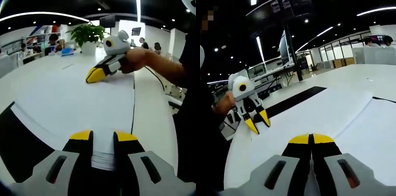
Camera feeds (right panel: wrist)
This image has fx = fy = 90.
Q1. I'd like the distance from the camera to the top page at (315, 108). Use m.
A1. 0.226 metres

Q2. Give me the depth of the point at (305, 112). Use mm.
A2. 224 millimetres

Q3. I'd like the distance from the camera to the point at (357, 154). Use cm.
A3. 7.2 centimetres

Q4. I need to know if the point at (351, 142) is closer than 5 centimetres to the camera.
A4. no

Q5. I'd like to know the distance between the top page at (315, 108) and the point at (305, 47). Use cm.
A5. 581.6 centimetres

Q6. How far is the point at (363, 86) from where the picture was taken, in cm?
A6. 24.4 centimetres

